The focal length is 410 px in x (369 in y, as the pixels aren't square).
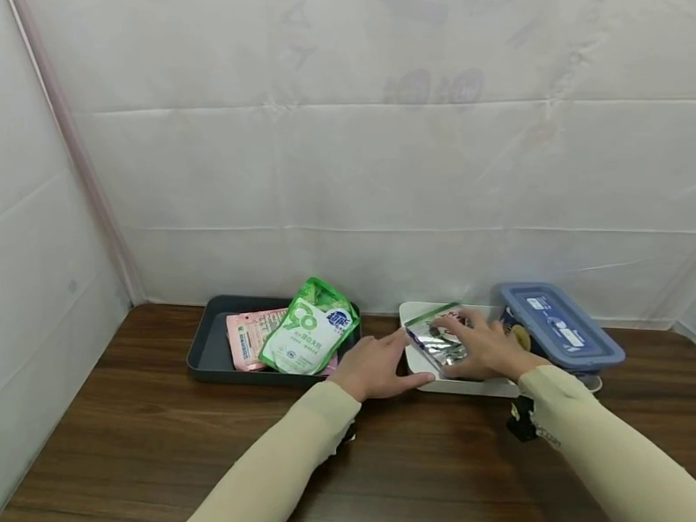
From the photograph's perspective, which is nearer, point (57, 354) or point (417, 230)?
point (57, 354)

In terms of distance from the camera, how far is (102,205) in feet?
1.953

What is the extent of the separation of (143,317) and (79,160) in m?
0.321

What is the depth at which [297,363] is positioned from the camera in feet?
2.007

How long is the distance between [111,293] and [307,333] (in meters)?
0.346

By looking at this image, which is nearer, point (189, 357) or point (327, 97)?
point (327, 97)

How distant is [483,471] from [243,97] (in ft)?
1.953

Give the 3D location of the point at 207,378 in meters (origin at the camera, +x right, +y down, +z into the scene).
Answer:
(-0.214, 0.198, 0.606)

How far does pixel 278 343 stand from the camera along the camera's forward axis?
0.615 metres

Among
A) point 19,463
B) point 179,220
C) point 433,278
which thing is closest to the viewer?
point 19,463

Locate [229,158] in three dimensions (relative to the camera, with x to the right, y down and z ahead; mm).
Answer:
(-162, -155, 551)

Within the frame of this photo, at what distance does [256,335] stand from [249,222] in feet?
0.652

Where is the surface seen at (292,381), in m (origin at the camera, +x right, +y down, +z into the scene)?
(-0.085, 0.205, 0.625)

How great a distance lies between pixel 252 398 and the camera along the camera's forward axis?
59.4cm

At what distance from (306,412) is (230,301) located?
0.310 meters

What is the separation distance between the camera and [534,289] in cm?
72.1

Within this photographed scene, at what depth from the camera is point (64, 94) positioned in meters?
0.476

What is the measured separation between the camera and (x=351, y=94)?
1.665ft

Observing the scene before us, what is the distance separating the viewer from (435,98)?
51.3 cm

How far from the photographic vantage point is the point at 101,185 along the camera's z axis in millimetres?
569

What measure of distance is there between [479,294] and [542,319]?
116mm

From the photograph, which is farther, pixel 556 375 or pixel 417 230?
pixel 417 230

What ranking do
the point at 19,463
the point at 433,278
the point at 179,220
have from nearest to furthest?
the point at 19,463
the point at 179,220
the point at 433,278
